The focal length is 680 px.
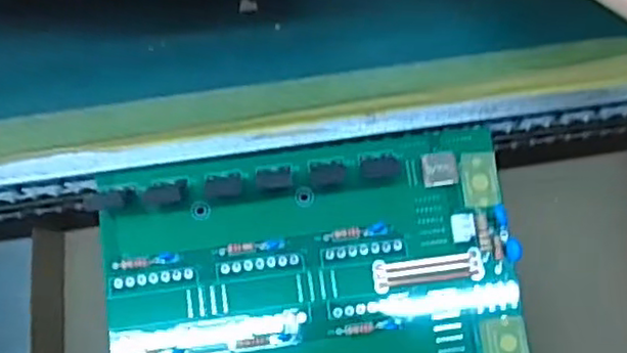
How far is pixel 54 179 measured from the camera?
12.21 inches

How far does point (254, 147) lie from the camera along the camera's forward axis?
0.307 meters

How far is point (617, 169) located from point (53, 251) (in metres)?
0.341

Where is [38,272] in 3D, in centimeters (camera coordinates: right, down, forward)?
(-14.9, 5.3, 37.4)

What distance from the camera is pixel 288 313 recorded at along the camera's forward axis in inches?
11.54

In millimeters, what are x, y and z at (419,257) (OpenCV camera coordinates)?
(47, 36, 299)

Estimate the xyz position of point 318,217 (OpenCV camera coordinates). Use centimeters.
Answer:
(0.2, 1.8, 30.3)

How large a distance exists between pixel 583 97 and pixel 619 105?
19 mm

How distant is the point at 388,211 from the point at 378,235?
12 mm

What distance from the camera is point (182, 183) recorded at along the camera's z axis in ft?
1.005

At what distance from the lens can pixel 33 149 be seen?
30.2 centimetres

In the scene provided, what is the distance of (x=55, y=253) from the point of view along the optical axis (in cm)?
38.6

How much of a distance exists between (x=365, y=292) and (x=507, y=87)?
0.112 meters

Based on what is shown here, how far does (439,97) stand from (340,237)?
3.02 inches

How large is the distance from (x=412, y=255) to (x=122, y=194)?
13.1 cm

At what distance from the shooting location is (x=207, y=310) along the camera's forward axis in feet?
0.966

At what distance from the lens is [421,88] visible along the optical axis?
0.304 m

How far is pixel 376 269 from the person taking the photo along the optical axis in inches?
11.73
